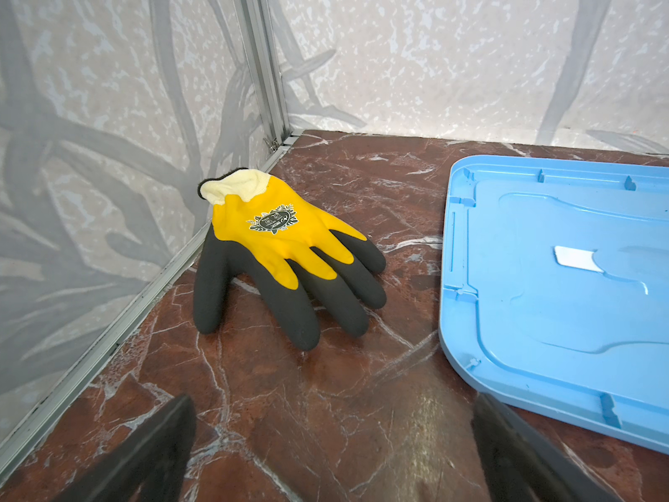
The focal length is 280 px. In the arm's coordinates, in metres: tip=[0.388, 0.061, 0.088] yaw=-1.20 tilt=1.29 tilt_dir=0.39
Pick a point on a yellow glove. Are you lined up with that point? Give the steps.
Yellow glove: at (282, 252)
Spot straight below the gripper: (344, 472)
Error right in the image: about -0.041 m
Error up in the image: about 0.124 m
Image right, in the arm's axes = (cos(yaw), sin(yaw)) = (cos(-1.20), sin(-1.20)) = (0.362, -0.932)
Image up, in the arm's axes = (-sin(yaw), cos(yaw)) = (0.932, 0.362)
Move = error right * image right + error up * image up = -0.041 * (0.362, -0.932) + 0.124 * (0.932, 0.362) = (0.101, 0.083) m
Goal = tip + move = (0.388, 0.061) + (0.101, 0.083) = (0.489, 0.144) m
Length of the move = sqrt(0.101^2 + 0.083^2) = 0.131 m
Lined up (within 0.02 m)? 0.131 >= 0.02, so no
